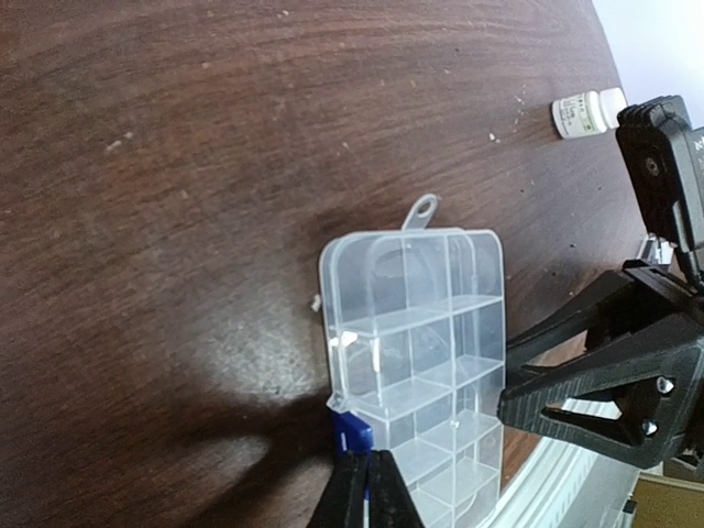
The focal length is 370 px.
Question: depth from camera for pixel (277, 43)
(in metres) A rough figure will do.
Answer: About 0.10 m from the camera.

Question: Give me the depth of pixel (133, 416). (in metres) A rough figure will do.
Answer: Estimated at 0.07 m.

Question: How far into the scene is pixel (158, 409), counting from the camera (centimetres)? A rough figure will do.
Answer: Looks like 8 cm.

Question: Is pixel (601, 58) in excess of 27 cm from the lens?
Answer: Yes

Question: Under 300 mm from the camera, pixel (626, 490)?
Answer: No

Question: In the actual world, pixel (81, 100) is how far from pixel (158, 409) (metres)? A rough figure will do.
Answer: They're about 0.08 m apart.

